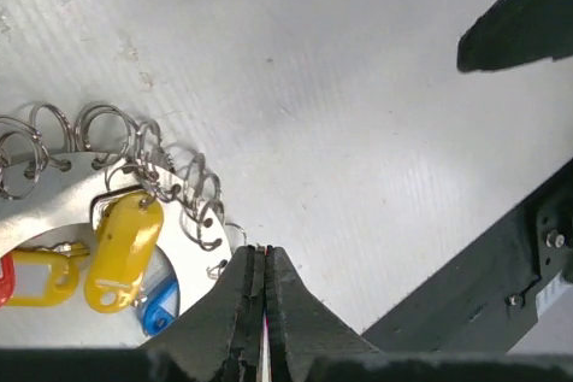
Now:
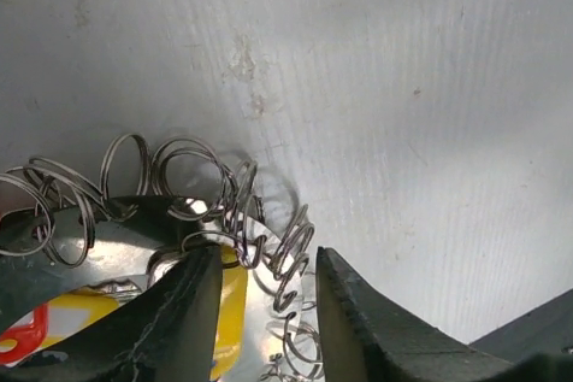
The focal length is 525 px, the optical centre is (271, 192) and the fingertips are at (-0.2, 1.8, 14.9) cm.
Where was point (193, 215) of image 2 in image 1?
[115, 166]
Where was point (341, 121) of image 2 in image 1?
[216, 88]
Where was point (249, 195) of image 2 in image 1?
[157, 151]
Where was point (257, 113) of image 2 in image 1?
[148, 87]
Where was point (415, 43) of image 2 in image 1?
[255, 23]
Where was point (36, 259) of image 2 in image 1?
out of view
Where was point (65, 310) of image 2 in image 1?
[28, 264]
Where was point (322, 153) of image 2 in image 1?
[209, 116]
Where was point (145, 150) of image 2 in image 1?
[63, 118]
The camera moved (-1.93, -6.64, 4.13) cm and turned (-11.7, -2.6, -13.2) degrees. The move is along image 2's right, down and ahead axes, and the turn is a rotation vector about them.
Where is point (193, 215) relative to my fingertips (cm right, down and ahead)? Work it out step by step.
Same point in image 1: (115, 166)
Lens distortion: small
Corrected for the turn = (115, 166) rotated by (11.7, 2.6, 13.2) degrees = (158, 24)
Shift in y = 24 − 215 = -191 px
Pixels from centre = 24 − 192 = -168 px
Depth = (focal length × move down − pixels from centre × move ahead) / shift = (525 × (-6.64) − (-168) × 4.13) / (-191) = (-3486 − (-693.84)) / (-191) = -2792.16 / (-191) = 14.6 cm
Right of the camera = (x − centre x) × depth / focal length = (193 − 271) × 14.6 / 525 = -2.2 cm
Down from the camera = (y − centre y) × depth / focal length = (215 − 192) × 14.6 / 525 = 0.6 cm
From the fingertips = (right, down, depth) − fingertips = (-2.2, 0.6, 14.6) − (-0.2, 1.8, 14.9) = (-2.0, -1.2, -0.3) cm
Between the fingers? maybe
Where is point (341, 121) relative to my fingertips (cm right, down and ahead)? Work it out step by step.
Same point in image 1: (216, 88)
Lens distortion: small
Corrected for the turn = (216, 88) rotated by (11.7, 2.6, 13.2) degrees = (277, -36)
Shift in y = -36 − 121 = -157 px
Pixels from centre = -36 − 192 = -228 px
Depth = (focal length × move down − pixels from centre × move ahead) / shift = (525 × (-6.64) − (-228) × 4.13) / (-157) = (-3486 − (-941.64)) / (-157) = -2544.36 / (-157) = 16.2 cm
Right of the camera = (x − centre x) × depth / focal length = (341 − 271) × 16.2 / 525 = 2.2 cm
Down from the camera = (y − centre y) × depth / focal length = (121 − 192) × 16.2 / 525 = -2.2 cm
From the fingertips = (right, down, depth) − fingertips = (2.2, -2.2, 16.2) − (-0.2, 1.8, 14.9) = (2.4, -4.0, 1.3) cm
Between the fingers? no
